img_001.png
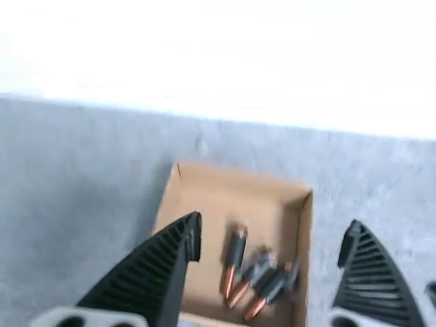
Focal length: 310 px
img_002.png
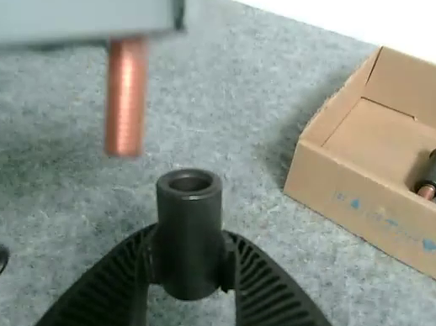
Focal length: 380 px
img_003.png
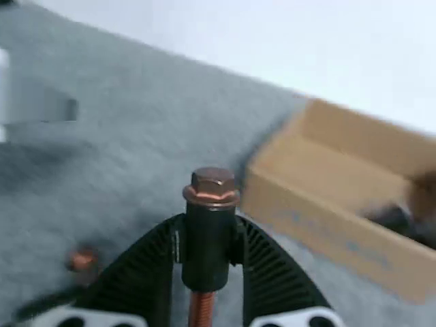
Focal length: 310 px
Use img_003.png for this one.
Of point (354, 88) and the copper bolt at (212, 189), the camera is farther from point (354, 88).
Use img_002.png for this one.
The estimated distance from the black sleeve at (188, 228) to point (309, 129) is 16 centimetres.
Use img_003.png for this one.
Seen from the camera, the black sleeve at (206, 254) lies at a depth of 11 centimetres.
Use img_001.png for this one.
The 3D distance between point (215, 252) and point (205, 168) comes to 10 centimetres.
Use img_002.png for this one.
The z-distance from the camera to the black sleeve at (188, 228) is 10 centimetres.
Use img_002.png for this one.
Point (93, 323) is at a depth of 8 centimetres.
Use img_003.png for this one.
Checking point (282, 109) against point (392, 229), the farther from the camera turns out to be point (282, 109).
